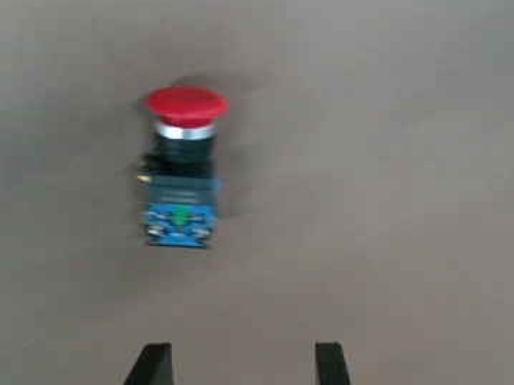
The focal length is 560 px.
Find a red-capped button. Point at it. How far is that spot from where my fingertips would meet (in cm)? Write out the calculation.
Where the fingertips would meet: at (241, 371), depth ~ 16.4 cm
Red-capped button: at (183, 106), depth ~ 26.3 cm
Ahead = object depth - fingertip depth = 26.3 - 16.4 = 9.9 cm
Right of the fingertips ~ -3.4 cm
Down from the fingertips ~ -9.0 cm
Distance = sqrt(ahead**2 + right**2 + down**2) = sqrt(9.9**2 + (-3.4)**2 + (-9.0)**2) = 13.8 cm
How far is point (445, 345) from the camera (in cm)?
35.9
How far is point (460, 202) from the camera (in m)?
0.323
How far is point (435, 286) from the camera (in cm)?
34.2
